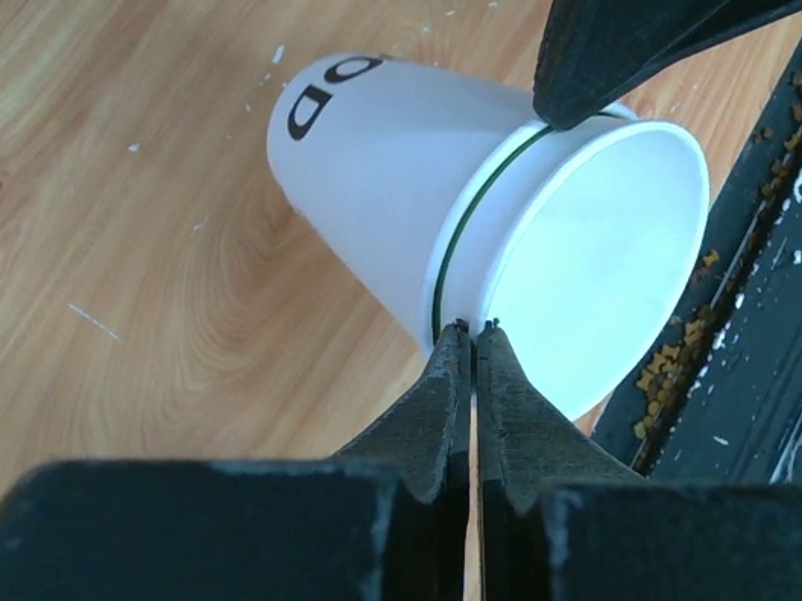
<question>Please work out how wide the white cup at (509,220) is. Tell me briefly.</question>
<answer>To fit around the white cup at (509,220), the fingers should spread 65 mm.</answer>
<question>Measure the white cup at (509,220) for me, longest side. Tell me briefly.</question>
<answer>Measured end to end, the white cup at (509,220) is approximately 140 mm.</answer>
